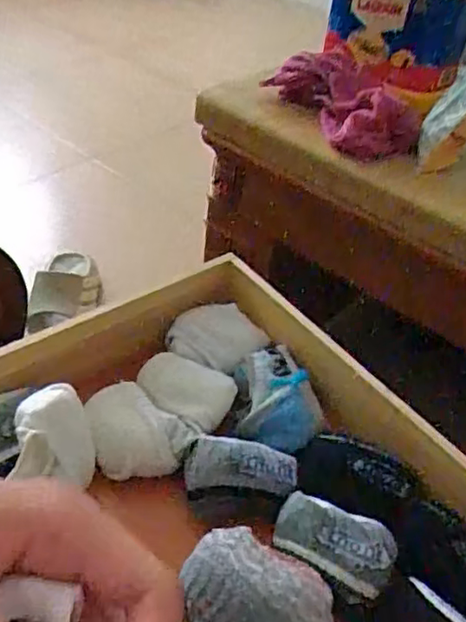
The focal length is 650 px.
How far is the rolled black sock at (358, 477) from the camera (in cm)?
49.5
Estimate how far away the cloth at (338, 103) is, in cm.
87.6
